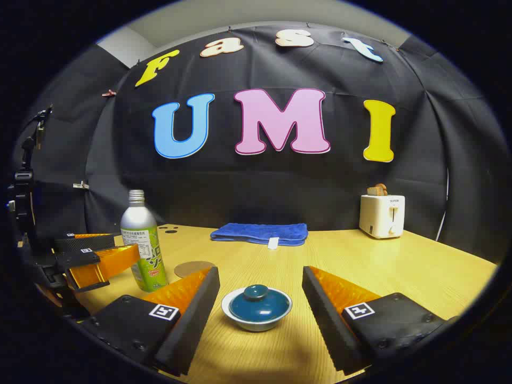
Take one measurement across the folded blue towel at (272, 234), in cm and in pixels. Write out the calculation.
Actual size ≈ 36.4 cm
Edge pixels: (210, 234), (308, 234)
Size in the image = 308 - 210 = 98 px
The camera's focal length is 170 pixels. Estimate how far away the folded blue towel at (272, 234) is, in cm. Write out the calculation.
Distance from the camera = focal length · actual size / size in the image = 170 · 36.4 / 98 = 63.1 cm
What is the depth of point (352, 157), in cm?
60.7
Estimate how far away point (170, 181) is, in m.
0.711
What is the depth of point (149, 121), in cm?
61.5
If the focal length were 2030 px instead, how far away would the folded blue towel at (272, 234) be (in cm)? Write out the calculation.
Distance from the camera = focal length · actual size / size in the image = 2030 · 36.4 / 98 = 754.0 cm
